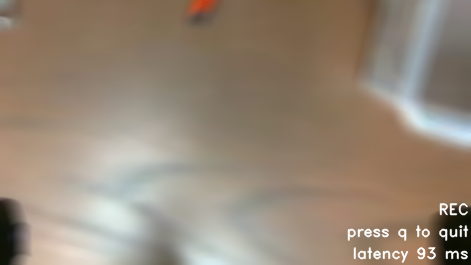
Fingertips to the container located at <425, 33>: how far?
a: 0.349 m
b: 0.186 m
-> b
